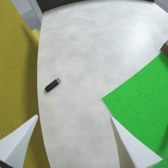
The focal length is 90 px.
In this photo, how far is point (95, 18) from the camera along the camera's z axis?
34.5cm

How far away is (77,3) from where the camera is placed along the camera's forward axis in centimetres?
43.4

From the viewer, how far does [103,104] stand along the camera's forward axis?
0.721ft

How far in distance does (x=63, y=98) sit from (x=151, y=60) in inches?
11.47

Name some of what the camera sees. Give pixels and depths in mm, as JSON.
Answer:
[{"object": "plug", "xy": [52, 85], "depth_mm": 245}]

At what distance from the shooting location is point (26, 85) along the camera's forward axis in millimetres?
425

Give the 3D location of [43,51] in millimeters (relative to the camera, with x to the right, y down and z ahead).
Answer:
(-147, -118, 306)

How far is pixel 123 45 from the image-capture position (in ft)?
0.904

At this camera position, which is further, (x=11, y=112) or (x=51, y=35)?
(x=51, y=35)

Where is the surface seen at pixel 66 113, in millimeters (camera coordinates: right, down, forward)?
(-42, 73, 221)

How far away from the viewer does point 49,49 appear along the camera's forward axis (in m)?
0.305

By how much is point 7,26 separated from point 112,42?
1.649 feet

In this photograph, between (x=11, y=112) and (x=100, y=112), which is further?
(x=11, y=112)

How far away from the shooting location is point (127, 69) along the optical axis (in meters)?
0.244

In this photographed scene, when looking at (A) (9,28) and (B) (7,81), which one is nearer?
(B) (7,81)

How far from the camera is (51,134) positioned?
206 mm

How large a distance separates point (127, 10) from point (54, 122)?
1.987 feet

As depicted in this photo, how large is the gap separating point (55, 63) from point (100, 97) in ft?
0.556
